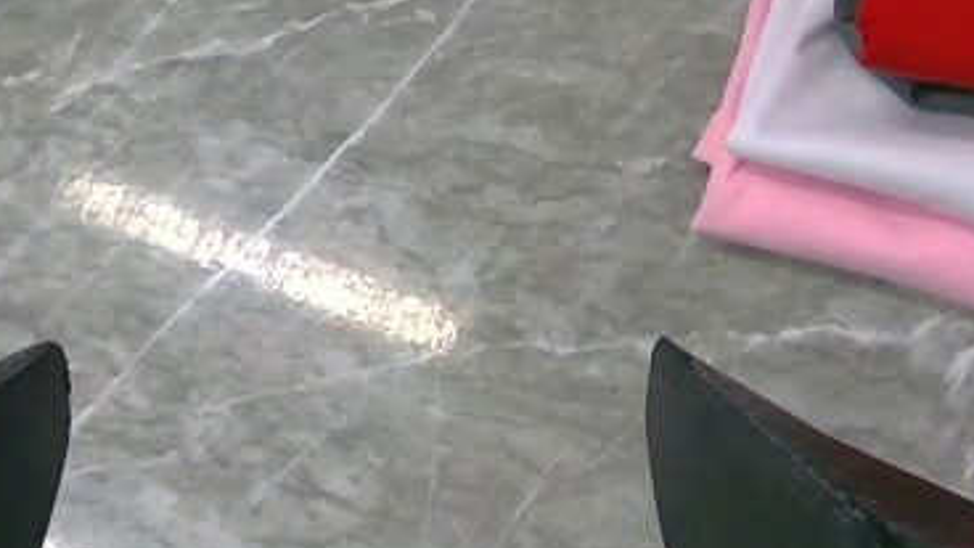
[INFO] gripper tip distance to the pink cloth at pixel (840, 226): 24 cm
